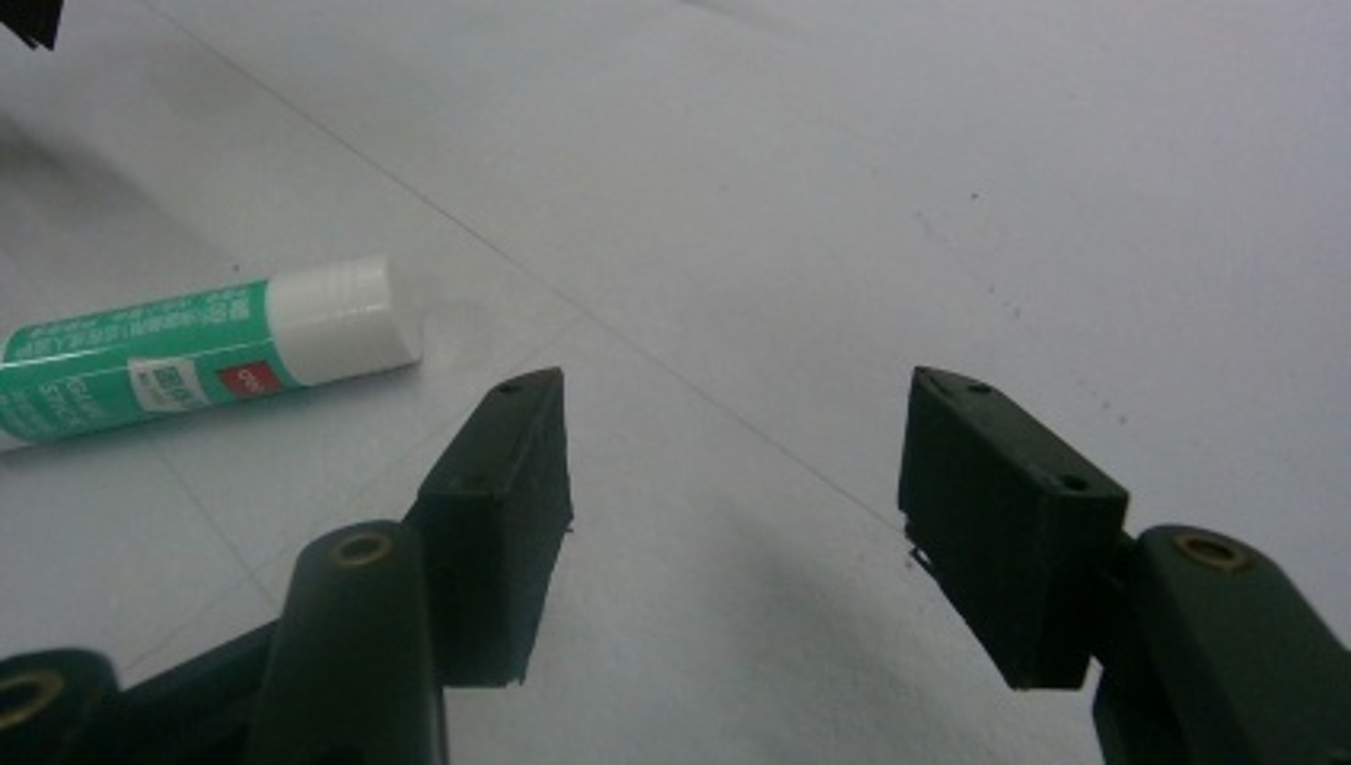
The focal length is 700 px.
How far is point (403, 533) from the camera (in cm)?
6.9
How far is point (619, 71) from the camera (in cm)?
24.7
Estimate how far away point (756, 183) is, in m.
0.207
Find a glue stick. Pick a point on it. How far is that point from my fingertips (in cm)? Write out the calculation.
Where the fingertips would meet: at (729, 422), depth ≈ 11.2 cm
Glue stick: at (195, 358), depth ≈ 14.5 cm
Ahead = object depth − fingertip depth = 14.5 − 11.2 = 3.3 cm
Right of the fingertips ≈ -11.0 cm
Down from the fingertips ≈ -1.1 cm
Distance = √(ahead² + right² + down²) = √(3.3² + (-11.0)² + (-1.1)²) = 11.5 cm
